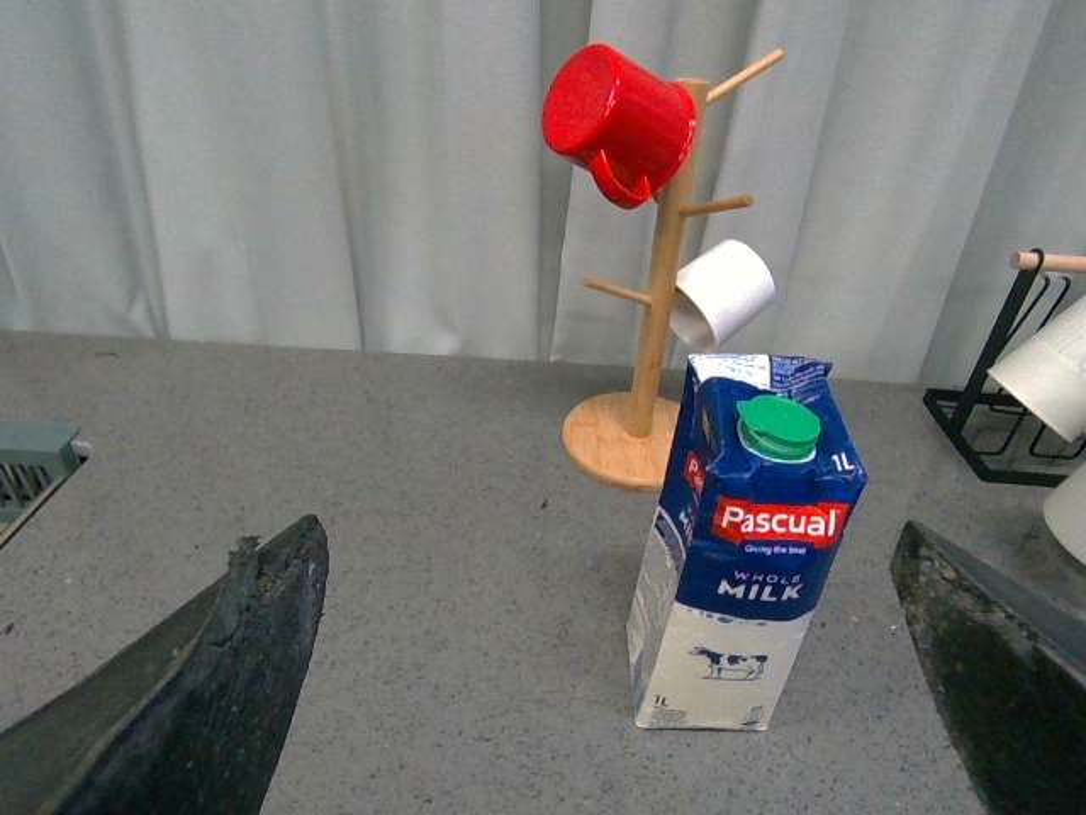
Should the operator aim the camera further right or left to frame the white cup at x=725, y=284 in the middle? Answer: right
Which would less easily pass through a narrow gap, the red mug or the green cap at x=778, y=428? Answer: the red mug
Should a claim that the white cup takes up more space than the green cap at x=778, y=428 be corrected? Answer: no
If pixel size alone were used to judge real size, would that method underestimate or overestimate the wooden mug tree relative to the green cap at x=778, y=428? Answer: underestimate
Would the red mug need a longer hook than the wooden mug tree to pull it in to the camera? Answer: no
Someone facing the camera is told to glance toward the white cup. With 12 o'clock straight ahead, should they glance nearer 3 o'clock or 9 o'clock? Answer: 9 o'clock
